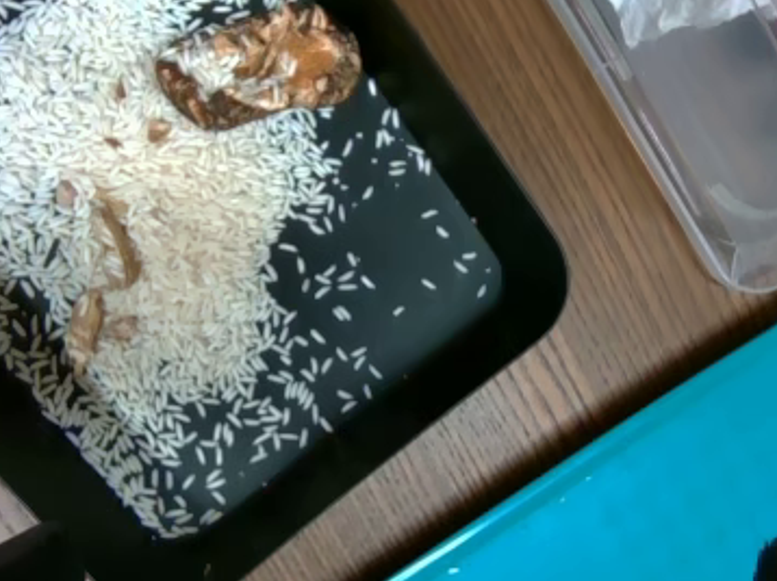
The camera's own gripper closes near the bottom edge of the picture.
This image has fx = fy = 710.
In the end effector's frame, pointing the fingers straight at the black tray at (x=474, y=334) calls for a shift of 20 mm to the right and 56 mm down.
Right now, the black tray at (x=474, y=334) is 182 mm from the gripper tips.
